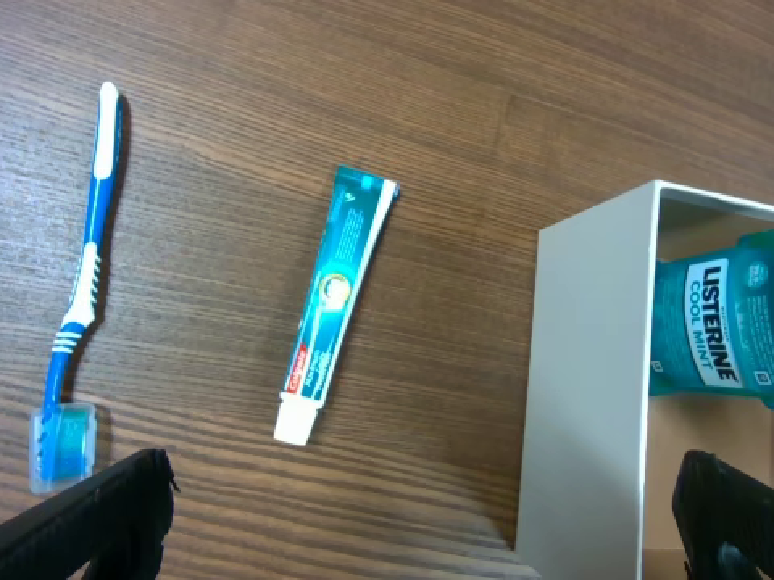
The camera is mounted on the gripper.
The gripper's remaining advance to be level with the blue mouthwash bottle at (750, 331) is 112 mm.
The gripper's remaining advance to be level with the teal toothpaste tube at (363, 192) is 201 mm.
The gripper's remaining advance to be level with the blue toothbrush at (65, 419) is 105 mm.
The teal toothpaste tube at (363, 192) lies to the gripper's left.
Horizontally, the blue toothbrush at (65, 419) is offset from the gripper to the left.
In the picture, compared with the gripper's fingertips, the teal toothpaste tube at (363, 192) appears higher.
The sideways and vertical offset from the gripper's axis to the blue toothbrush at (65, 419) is 155 mm left and 76 mm down.
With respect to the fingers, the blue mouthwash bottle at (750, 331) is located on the right.
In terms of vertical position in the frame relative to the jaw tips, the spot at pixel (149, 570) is further down.
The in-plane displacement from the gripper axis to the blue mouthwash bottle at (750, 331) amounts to 132 mm right and 35 mm down.
